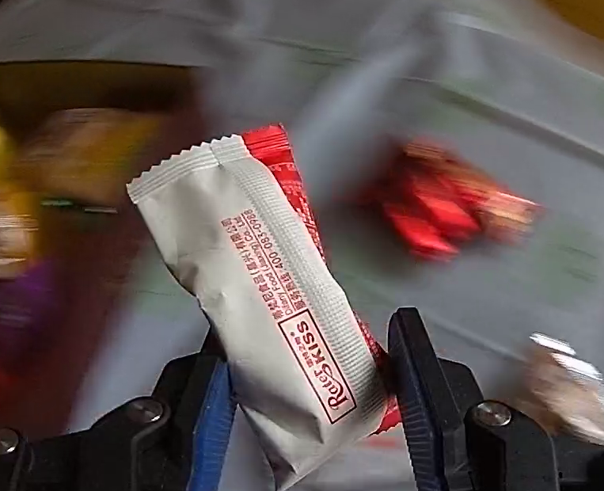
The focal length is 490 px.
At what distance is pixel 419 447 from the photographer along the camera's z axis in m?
0.090

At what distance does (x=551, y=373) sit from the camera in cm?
20.6

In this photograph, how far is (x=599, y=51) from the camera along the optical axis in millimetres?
637

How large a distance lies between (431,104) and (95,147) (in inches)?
9.41

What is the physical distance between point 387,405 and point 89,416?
18.9 centimetres

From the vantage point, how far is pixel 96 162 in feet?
0.976

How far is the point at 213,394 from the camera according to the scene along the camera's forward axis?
0.092 meters

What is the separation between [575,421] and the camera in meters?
0.181

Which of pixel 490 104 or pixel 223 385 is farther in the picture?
pixel 490 104

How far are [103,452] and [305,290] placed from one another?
6.0 cm

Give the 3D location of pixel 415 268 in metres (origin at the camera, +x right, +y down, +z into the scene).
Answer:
(0.063, 0.013, 0.267)

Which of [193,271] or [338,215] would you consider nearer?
[193,271]

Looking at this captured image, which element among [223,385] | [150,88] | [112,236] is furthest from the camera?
[150,88]

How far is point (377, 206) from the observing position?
10.78 inches

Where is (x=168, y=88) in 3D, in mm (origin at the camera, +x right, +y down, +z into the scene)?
(-95, -109, 322)

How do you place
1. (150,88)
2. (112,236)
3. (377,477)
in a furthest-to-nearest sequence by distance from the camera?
1. (150,88)
2. (112,236)
3. (377,477)

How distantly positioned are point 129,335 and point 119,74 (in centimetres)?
19.2

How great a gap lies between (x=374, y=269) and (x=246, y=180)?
16.0 cm

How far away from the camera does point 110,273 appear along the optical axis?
240 mm

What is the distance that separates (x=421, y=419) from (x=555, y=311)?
0.642 feet

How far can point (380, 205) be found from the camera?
0.272 metres

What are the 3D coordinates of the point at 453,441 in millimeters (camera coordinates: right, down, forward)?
(27, 36, 80)

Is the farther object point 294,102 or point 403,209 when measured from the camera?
point 294,102
